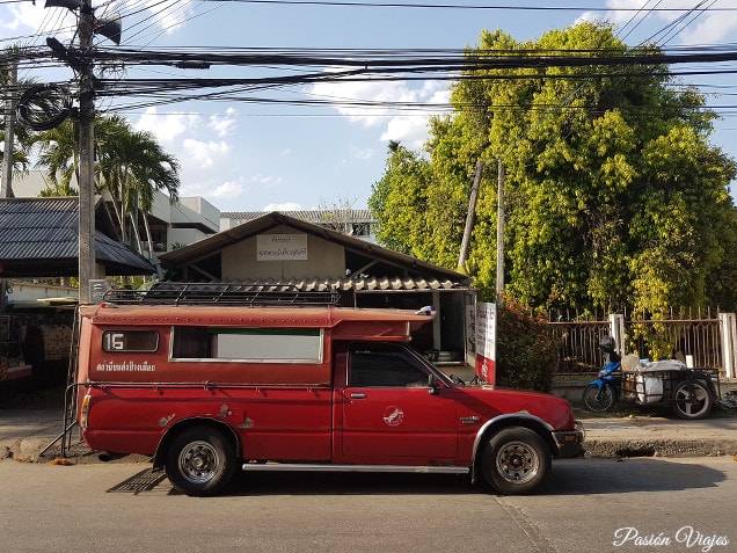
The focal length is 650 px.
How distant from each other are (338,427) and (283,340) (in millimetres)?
1080

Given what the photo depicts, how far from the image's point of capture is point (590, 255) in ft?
61.2

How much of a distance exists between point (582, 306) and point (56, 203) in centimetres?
1419

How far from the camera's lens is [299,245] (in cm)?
1317

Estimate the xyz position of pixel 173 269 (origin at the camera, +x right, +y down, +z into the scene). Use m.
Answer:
(-4.07, -0.14, 13.60)

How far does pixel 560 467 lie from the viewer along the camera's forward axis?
826cm

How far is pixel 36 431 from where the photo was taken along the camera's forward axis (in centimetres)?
1010

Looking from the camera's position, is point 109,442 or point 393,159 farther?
point 393,159

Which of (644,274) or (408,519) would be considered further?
(644,274)

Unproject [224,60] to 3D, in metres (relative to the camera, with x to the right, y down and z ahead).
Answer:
(-2.26, -3.37, 10.20)

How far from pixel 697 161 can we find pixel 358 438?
1555 centimetres

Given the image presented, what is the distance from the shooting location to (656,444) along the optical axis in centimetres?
950

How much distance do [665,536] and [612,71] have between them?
16.0 meters

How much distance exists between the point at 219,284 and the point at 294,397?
362cm

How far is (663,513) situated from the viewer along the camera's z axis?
6.02 meters

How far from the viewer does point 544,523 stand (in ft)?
18.8

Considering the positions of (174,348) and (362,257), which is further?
(362,257)

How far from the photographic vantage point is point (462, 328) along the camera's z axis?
13.8m

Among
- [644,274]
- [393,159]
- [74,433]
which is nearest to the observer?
[74,433]

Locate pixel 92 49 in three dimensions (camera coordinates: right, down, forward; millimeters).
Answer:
(-4356, -3580, 10273)

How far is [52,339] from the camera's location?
15694mm

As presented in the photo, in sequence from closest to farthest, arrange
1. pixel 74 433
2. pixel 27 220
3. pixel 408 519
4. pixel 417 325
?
pixel 408 519
pixel 417 325
pixel 74 433
pixel 27 220

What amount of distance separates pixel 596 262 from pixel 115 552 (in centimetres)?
1610
